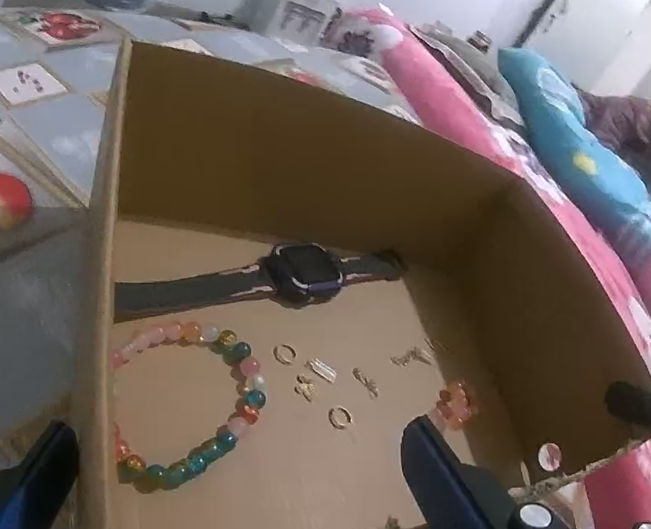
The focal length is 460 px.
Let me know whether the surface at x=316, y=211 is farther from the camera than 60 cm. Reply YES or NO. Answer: NO
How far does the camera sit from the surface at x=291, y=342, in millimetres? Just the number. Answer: 255
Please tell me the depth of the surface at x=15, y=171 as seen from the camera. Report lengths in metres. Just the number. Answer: 0.235
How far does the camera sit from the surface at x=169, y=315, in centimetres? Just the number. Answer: 22.4
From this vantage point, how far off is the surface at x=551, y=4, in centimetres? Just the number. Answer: 213.9
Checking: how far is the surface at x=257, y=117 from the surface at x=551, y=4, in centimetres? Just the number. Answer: 278.9
